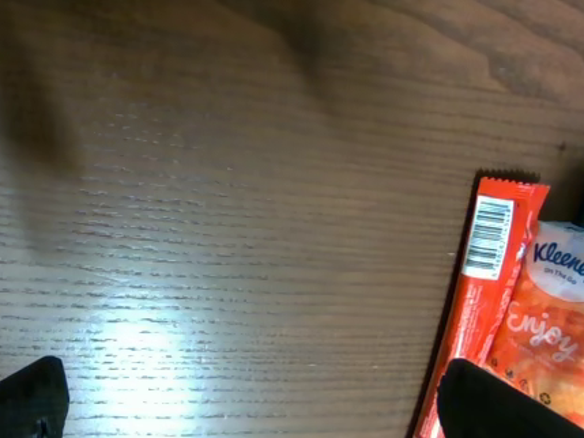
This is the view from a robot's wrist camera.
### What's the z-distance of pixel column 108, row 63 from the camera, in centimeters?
12.6 cm

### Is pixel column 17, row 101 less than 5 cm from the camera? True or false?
false

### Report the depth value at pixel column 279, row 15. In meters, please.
0.140 m

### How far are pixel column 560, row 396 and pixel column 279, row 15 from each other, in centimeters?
18.0 cm

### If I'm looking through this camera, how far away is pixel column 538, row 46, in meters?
0.176 m

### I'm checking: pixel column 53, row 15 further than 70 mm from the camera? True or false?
true

